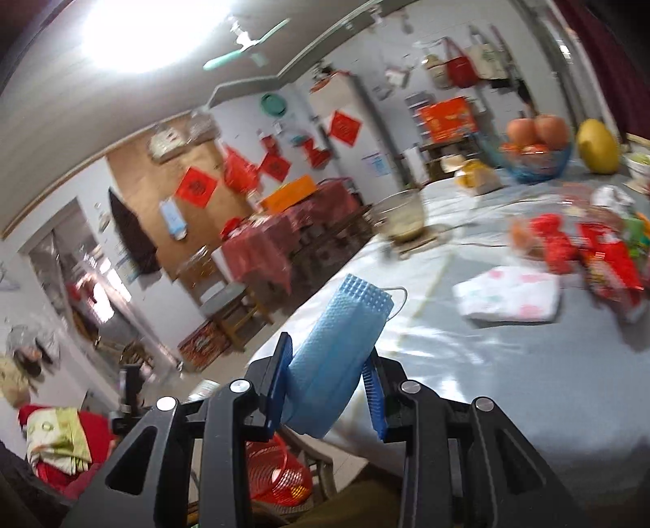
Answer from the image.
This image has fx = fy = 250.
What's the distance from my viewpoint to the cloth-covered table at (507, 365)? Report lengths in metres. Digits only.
0.16
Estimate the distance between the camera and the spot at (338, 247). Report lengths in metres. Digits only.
2.42
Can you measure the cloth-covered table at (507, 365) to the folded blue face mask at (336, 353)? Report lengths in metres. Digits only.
0.16
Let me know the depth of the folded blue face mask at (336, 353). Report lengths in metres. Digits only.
0.10
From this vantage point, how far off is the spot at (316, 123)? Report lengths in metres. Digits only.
2.60
